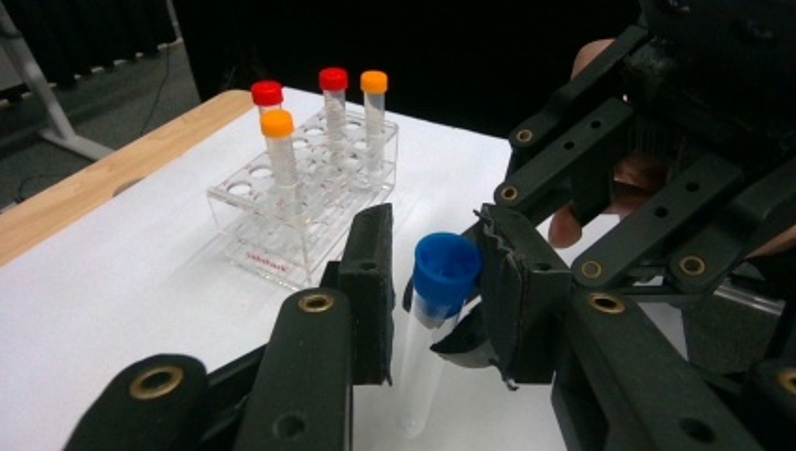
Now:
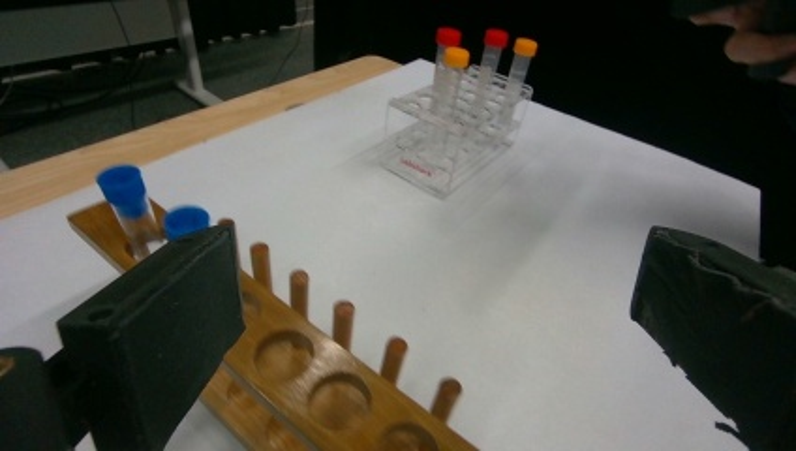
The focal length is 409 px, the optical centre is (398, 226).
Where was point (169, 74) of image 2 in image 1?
[32, 123]
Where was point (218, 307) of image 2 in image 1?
on the gripper
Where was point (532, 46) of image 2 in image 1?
[381, 79]
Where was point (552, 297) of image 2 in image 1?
[451, 417]
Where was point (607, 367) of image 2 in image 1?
out of view
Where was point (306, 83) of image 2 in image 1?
[143, 147]
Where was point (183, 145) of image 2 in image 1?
out of view
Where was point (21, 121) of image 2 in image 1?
out of view
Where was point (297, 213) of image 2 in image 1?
[105, 375]
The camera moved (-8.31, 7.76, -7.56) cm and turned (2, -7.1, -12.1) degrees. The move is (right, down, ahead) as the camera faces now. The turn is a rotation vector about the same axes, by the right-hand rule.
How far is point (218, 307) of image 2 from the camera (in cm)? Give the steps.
In image 1: it moves with the camera, so can't triangulate
Estimated depth ~ 7.8 cm
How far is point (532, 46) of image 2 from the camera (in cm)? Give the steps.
In image 1: (381, 79)
Lens distortion: small
With the camera's turn undone = (381, 79) rotated by (-2, 7.1, 12.1) degrees = (461, 99)
Parallax in x = 461 - 532 = -71 px
Pixels from centre = 461 - 398 = 63 px
Depth = (focal length * move right - pixels from centre * move ahead) / parallax = (409 * (-8.31) - 63 * (-7.56)) / (-71) = (-3398.79 - (-476.28)) / (-71) = -2922.51 / (-71) = 41.2 cm
